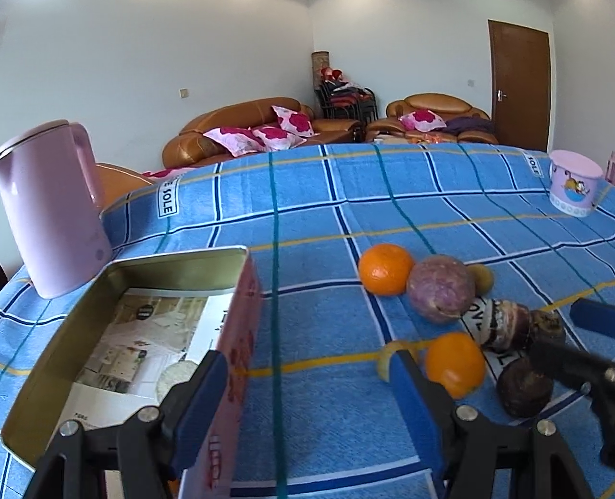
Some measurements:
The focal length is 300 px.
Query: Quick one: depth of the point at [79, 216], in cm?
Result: 29.4 cm
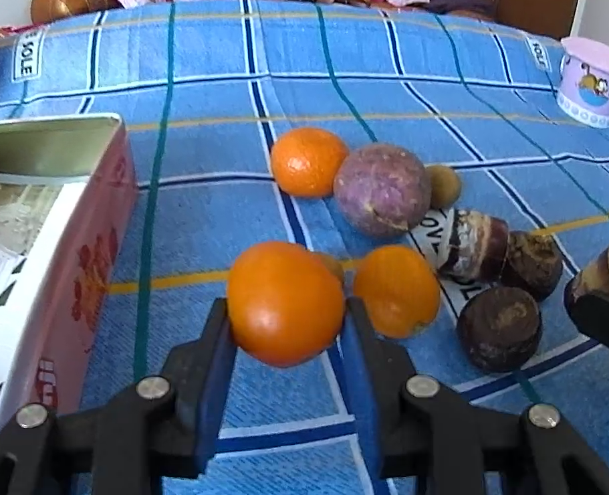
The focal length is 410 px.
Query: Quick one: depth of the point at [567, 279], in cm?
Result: 20.2 cm
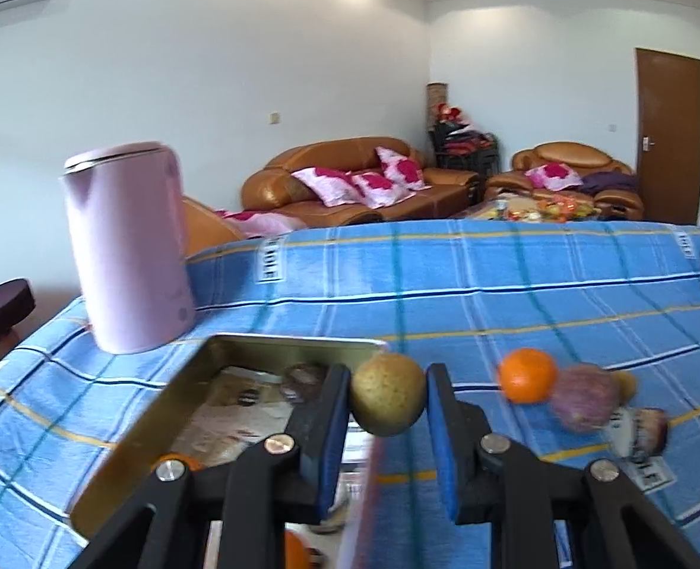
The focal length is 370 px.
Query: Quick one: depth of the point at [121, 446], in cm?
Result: 17.2 cm
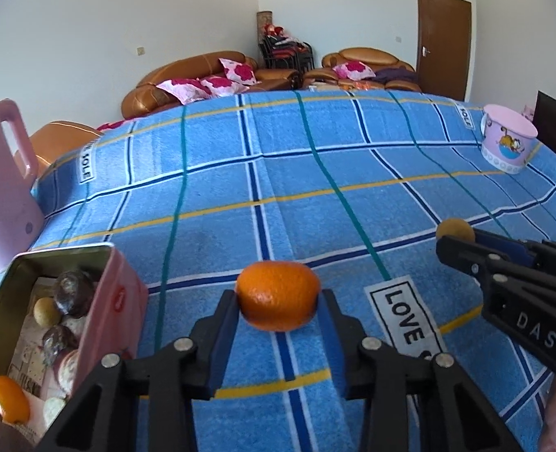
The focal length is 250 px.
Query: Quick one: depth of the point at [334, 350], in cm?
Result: 8.0 cm
